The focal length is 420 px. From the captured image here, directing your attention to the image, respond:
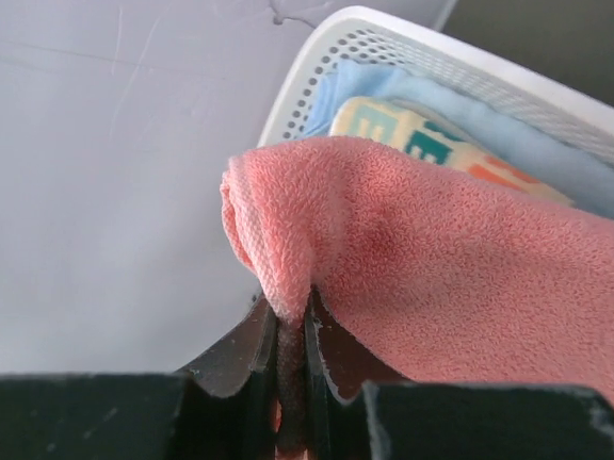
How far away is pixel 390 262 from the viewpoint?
141 millimetres

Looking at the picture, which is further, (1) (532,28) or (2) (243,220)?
(1) (532,28)

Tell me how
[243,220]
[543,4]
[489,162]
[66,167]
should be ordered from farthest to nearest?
[66,167], [543,4], [489,162], [243,220]

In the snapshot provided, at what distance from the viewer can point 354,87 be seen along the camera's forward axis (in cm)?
37.8

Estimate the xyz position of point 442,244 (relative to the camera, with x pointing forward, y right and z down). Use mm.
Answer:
(140, 46, 5)

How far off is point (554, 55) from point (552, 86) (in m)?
0.108

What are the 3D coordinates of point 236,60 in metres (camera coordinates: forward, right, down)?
(0.393, -0.067, -0.159)

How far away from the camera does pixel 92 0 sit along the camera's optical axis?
1.050ft

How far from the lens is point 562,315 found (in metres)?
0.144

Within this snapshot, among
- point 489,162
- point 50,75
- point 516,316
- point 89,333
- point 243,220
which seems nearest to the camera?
point 243,220

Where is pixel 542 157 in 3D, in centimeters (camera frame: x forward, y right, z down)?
(25.4, 14.3, -4.4)

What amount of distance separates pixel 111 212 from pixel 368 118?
278mm

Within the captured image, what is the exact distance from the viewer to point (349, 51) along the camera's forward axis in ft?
1.218

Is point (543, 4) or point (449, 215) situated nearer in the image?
point (449, 215)

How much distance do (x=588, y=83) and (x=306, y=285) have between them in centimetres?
24.9

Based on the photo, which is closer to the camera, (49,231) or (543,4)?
(543,4)

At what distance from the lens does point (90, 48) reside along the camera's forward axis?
0.338 m

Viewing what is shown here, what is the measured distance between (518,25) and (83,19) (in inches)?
12.99

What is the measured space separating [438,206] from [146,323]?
494 millimetres

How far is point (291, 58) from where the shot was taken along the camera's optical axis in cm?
41.4

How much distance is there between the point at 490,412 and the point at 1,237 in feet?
1.558

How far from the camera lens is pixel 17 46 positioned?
1.040 feet

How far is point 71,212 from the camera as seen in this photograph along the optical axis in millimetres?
413
